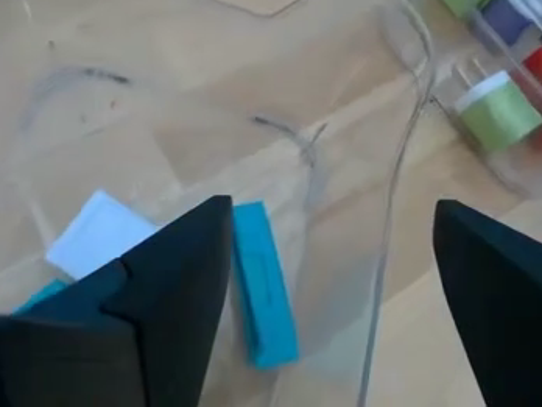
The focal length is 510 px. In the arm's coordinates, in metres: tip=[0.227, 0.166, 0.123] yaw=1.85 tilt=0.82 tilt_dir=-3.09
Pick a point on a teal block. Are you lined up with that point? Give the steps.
Teal block: pixel (262, 283)
Spot straight below the gripper: (250, 290)
Offset right in the picture ≈ 0.005 m
Offset up in the picture ≈ 0.003 m
Picture right, in the arm's axes = (cos(yaw), sin(yaw)) = (cos(1.85), sin(1.85)) = (-0.276, 0.961)
Picture up, in the arm's axes = (-sin(yaw), cos(yaw)) = (-0.961, -0.276)
Move = offset right · picture right + offset up · picture up = 0.005 · (-0.276, 0.961) + 0.003 · (-0.961, -0.276) = (-0.004, 0.004) m
Goal = tip + move = (0.227, 0.166) + (-0.004, 0.004) = (0.223, 0.170) m
Distance to move = √((-0.004)² + 0.004²) = 0.006 m
Lined up (within 0.02 m)? 0.006 < 0.02, so yes
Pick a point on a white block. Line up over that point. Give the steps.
White block: pixel (97, 233)
Spot straight below the gripper: (250, 290)
Offset right in the picture ≈ -0.066 m
Offset up in the picture ≈ 0.026 m
Picture right, in the arm's axes = (cos(yaw), sin(yaw)) = (cos(1.85), sin(1.85)) = (-0.276, 0.961)
Picture up, in the arm's axes = (-sin(yaw), cos(yaw)) = (-0.961, -0.276)
Move = offset right · picture right + offset up · picture up = -0.066 · (-0.276, 0.961) + 0.026 · (-0.961, -0.276) = (-0.007, -0.071) m
Goal = tip + move = (0.227, 0.166) + (-0.007, -0.071) = (0.220, 0.095) m
Distance to move = √((-0.007)² + (-0.071)²) = 0.071 m
Lined up before moving (within 0.02 m)? 0.071 ≥ 0.02, so no
